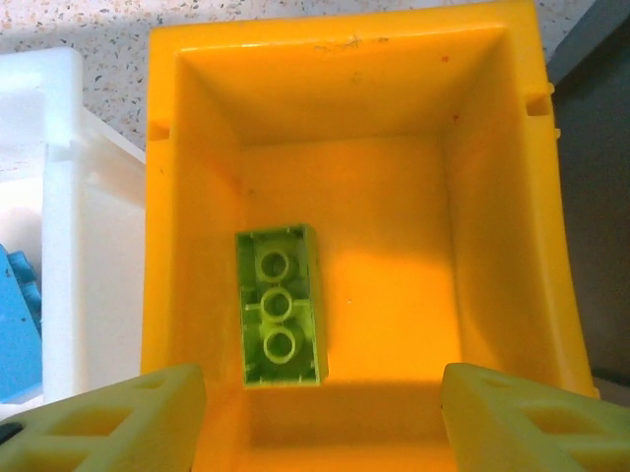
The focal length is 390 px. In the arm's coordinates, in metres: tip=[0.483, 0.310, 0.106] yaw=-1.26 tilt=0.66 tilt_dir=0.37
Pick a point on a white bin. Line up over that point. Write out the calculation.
White bin: pixel (59, 119)
Spot straight below the gripper: (329, 355)
Gap right in the picture ≈ -0.080 m
Gap up in the picture ≈ 0.075 m
Picture right, in the arm's axes = (cos(yaw), sin(yaw)) = (cos(-1.26), sin(-1.26)) = (0.306, -0.952)
Picture up, in the arm's axes = (-sin(yaw), cos(yaw)) = (0.952, 0.306)
Move = gap right × picture right + gap up × picture up = -0.080 × (0.306, -0.952) + 0.075 × (0.952, 0.306) = (0.047, 0.099) m
Target = tip + move = (0.483, 0.310) + (0.047, 0.099) = (0.530, 0.409) m
Length of the move = √(0.047² + 0.099²) = 0.110 m
Already lined up (within 0.02 m)? 0.110 ≥ 0.02, so no
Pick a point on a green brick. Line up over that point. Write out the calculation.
Green brick: pixel (280, 305)
Spot straight below the gripper: (329, 355)
Gap right in the picture ≈ -0.020 m
Gap up in the picture ≈ 0.021 m
Picture right, in the arm's axes = (cos(yaw), sin(yaw)) = (cos(-1.26), sin(-1.26)) = (0.306, -0.952)
Picture up, in the arm's axes = (-sin(yaw), cos(yaw)) = (0.952, 0.306)
Move = gap right × picture right + gap up × picture up = -0.020 × (0.306, -0.952) + 0.021 × (0.952, 0.306) = (0.014, 0.025) m
Target = tip + move = (0.483, 0.310) + (0.014, 0.025) = (0.497, 0.335) m
Length of the move = √(0.014² + 0.025²) = 0.029 m
Already lined up (within 0.02 m)? 0.029 ≥ 0.02, so no
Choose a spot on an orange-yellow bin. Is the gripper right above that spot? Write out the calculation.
Orange-yellow bin: pixel (344, 35)
Spot straight below the gripper: (329, 355)
Gap right in the picture ≈ 0.008 m
Gap up in the picture ≈ 0.099 m
Picture right, in the arm's axes = (cos(yaw), sin(yaw)) = (cos(-1.26), sin(-1.26)) = (0.306, -0.952)
Picture up, in the arm's axes = (-sin(yaw), cos(yaw)) = (0.952, 0.306)
Move = gap right × picture right + gap up × picture up = 0.008 × (0.306, -0.952) + 0.099 × (0.952, 0.306) = (0.097, 0.023) m
Target = tip + move = (0.483, 0.310) + (0.097, 0.023) = (0.580, 0.333) m
Length of the move = √(0.097² + 0.023²) = 0.100 m
Lined up (within 0.02 m)? 0.100 ≥ 0.02, so no
